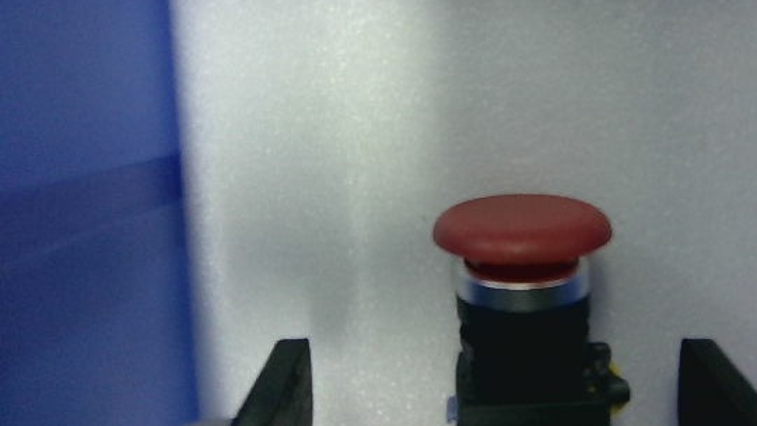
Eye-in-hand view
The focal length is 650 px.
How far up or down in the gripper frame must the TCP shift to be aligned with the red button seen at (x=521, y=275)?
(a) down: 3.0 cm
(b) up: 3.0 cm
(b)
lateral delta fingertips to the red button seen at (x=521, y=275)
Right: 0.2 cm.
